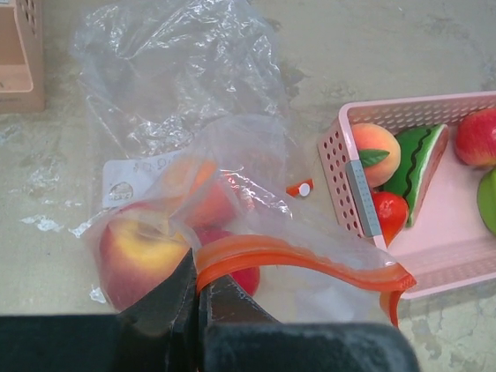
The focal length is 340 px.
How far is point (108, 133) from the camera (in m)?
0.395
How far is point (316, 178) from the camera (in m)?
0.433
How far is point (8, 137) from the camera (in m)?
0.372
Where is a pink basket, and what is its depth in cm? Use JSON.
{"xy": [448, 249], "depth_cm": 44.1}
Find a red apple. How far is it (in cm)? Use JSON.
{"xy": [477, 141], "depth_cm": 43.1}
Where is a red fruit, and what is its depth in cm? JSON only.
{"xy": [391, 207], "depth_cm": 37.6}
